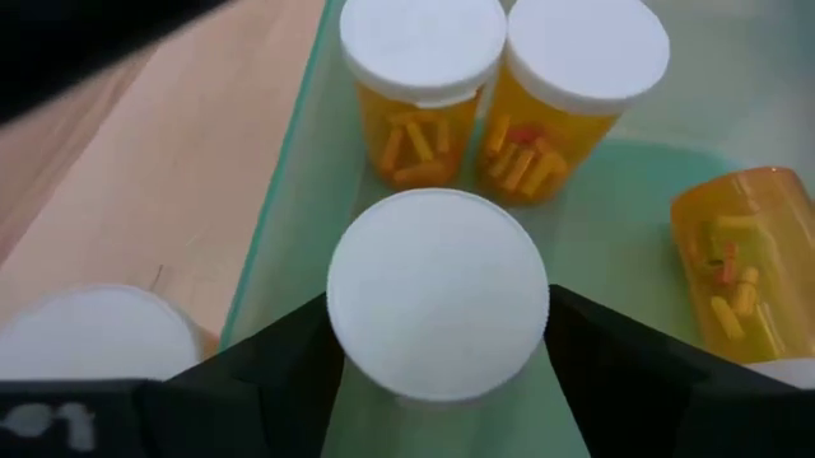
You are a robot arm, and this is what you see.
TCP lateral offset to the round white cap seen at (587, 45) (centimeters; positive means right) = 4.1
TCP lateral offset to the pill bottle seen at (423, 45) (centimeters; use signs: + is right) = -0.7
TCP approach distance the pill bottle seen at (423, 45) (centimeters) = 2.8
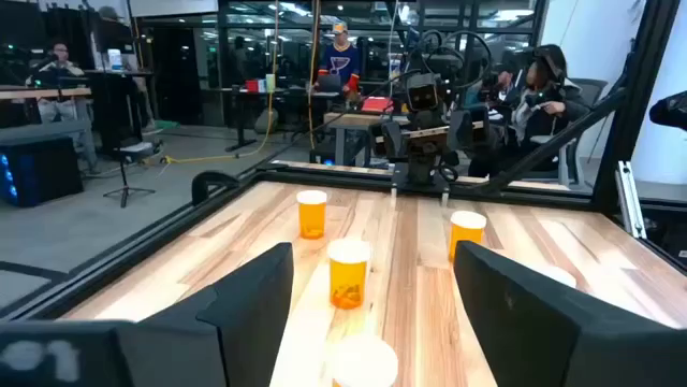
TCP lateral offset to the round white cap seen at (347, 251) (centimeters; use signs: + is right) = -1.0
TCP approach distance the round white cap seen at (347, 251) (centimeters) = 23.8
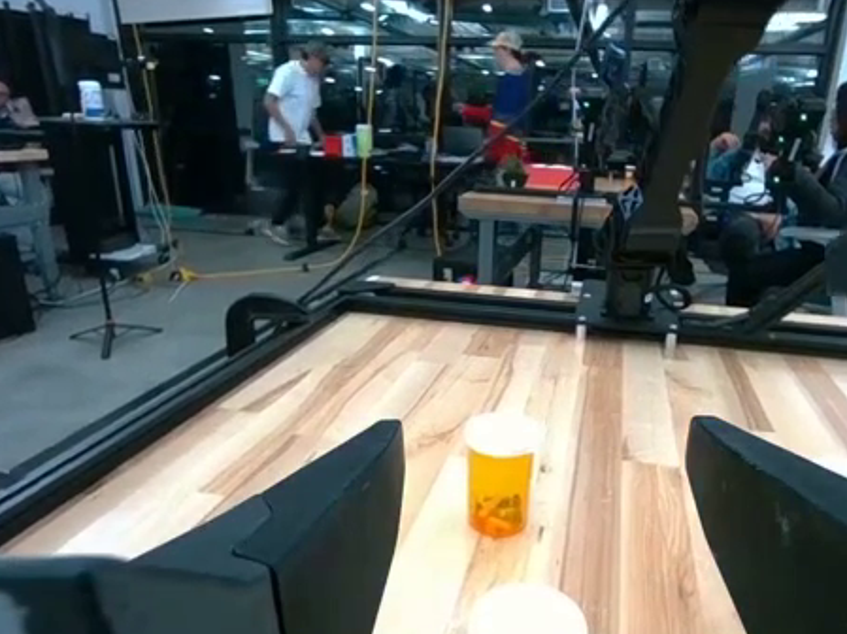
TCP approach distance the white cap seen at (527, 627) (centimeters) = 8.3
